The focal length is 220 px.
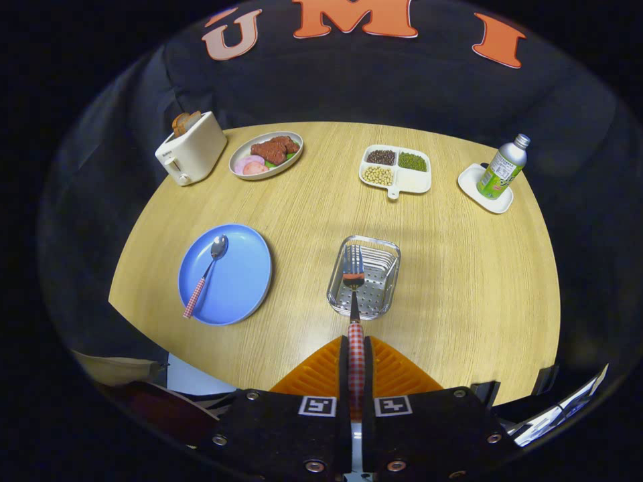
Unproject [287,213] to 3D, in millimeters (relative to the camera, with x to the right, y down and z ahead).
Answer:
(-67, -61, 424)

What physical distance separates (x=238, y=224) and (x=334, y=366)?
35.4 cm

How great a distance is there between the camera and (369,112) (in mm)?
597

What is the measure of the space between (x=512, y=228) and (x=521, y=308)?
19.1 centimetres

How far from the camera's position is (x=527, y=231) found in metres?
0.310

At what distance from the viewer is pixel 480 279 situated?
291 millimetres

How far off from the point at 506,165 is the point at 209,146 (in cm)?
69.5

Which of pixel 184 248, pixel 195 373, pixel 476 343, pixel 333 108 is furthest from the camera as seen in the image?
pixel 333 108

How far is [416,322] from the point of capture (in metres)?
0.282

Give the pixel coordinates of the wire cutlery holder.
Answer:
(383, 284)

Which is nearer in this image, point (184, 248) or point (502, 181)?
point (502, 181)

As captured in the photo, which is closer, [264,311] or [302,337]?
[302,337]

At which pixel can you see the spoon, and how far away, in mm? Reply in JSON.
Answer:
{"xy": [205, 273], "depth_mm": 364}

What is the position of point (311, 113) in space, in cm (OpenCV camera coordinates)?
(-5.7, -52.9, 67.1)

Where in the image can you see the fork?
(353, 288)

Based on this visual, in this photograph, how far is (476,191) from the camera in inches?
14.64

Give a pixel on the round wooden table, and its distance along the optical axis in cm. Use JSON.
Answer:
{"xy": [471, 288], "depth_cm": 28.8}

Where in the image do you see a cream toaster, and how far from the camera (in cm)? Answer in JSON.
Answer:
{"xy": [191, 148], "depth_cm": 43.2}

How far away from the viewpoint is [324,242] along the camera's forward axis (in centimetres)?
37.9

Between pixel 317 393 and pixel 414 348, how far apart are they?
0.256 metres

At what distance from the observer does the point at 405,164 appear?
41.9cm

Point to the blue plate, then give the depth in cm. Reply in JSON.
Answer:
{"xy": [244, 281], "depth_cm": 35.8}

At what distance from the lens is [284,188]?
460 millimetres
